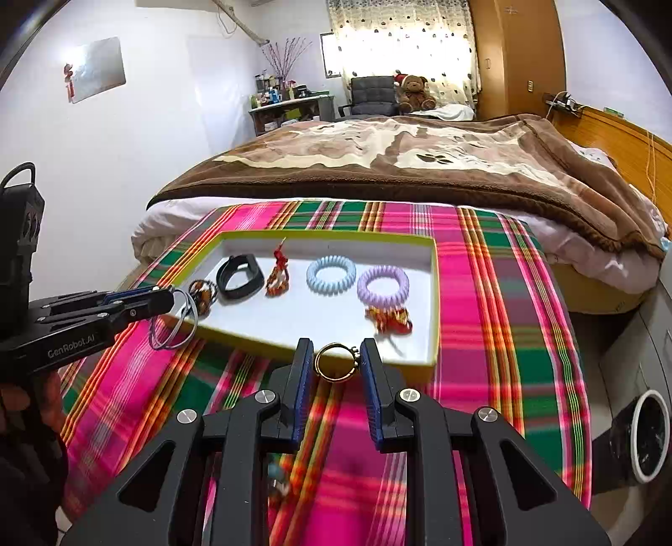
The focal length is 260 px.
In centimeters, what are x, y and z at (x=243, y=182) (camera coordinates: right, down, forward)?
(-23.2, -25.6, 60.5)

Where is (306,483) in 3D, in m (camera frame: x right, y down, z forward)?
(-0.018, 0.130, 0.129)

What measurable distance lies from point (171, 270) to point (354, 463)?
0.351m

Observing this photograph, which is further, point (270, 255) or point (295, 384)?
point (270, 255)

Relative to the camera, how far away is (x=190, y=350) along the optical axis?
0.221 metres

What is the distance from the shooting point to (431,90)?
5.899 feet

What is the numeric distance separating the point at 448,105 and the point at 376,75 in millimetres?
744

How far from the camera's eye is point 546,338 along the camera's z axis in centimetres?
17.3

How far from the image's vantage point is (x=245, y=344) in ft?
0.644

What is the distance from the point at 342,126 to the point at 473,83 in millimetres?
1515

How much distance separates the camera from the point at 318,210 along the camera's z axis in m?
0.398

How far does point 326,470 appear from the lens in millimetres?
135

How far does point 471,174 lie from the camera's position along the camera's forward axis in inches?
22.87

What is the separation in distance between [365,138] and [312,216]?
2.705 ft

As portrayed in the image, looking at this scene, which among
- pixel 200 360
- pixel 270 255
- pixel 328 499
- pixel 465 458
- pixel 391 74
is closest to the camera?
pixel 465 458

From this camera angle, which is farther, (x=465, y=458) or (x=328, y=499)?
(x=328, y=499)

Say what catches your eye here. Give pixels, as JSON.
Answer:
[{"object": "gold ring", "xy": [335, 362]}]

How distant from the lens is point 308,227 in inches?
14.31
